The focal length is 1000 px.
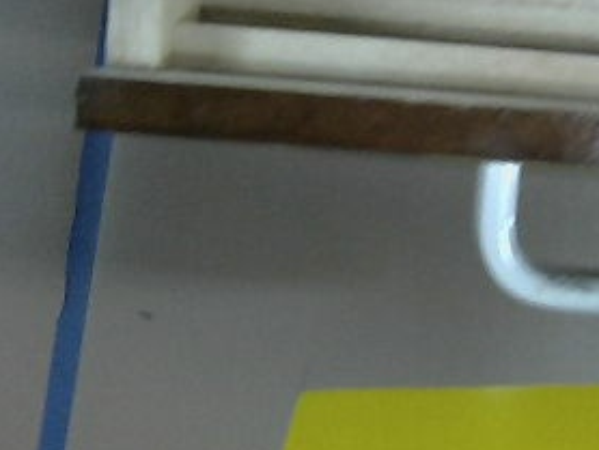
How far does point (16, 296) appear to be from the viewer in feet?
1.227

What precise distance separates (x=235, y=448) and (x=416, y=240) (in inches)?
4.05

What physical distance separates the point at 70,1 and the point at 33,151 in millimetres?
56

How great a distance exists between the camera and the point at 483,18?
0.849 ft

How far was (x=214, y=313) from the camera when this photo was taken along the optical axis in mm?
373

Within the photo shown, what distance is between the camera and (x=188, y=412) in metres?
0.379

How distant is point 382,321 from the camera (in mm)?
370

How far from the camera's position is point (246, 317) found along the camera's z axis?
37.2 cm

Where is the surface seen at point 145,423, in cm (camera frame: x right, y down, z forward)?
(-5.6, 7.3, 38.0)

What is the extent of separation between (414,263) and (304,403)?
0.211 meters

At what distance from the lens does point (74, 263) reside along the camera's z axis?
0.372 metres

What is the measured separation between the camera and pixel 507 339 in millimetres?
368

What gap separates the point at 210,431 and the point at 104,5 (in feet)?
0.525

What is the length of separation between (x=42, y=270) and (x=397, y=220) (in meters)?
0.130

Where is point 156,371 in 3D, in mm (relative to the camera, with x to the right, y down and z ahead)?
(-52, 53, 377)

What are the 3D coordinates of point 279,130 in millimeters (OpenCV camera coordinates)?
(-4, -19, 202)

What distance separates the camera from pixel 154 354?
0.376 metres
